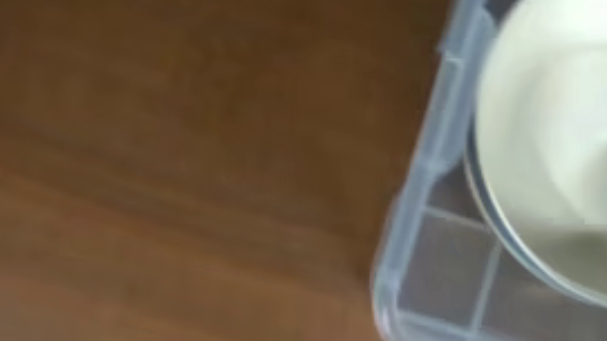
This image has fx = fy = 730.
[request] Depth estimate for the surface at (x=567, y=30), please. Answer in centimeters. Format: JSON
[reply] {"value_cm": 44.4}
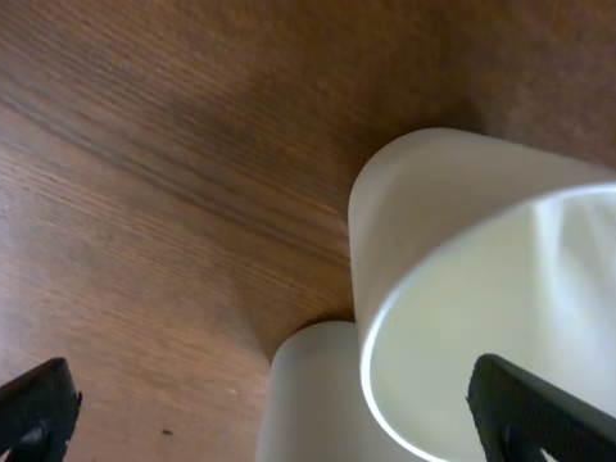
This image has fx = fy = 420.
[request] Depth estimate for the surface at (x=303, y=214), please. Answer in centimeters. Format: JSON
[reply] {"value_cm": 16.2}
